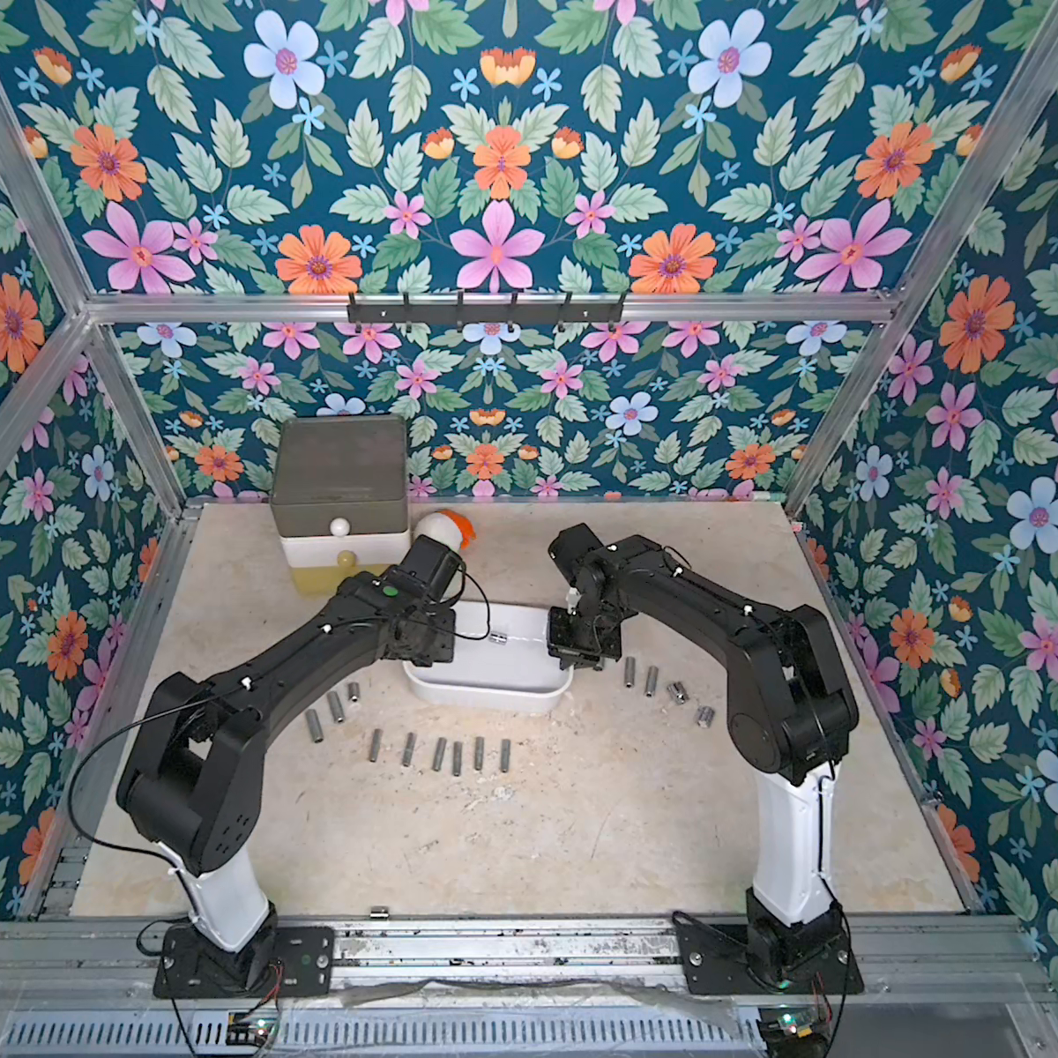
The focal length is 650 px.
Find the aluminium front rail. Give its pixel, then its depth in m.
(527, 987), 0.735 m
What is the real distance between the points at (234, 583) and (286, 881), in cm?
49.9
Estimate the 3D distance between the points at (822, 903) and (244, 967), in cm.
58.2
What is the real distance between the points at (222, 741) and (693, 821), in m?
0.668
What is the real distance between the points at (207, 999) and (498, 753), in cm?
44.8
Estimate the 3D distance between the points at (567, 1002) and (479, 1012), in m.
0.100
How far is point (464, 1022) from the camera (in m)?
0.718
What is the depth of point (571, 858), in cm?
82.8
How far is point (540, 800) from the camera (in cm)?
87.9
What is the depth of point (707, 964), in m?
0.747
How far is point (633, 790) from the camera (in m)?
0.888
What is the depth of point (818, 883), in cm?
62.5
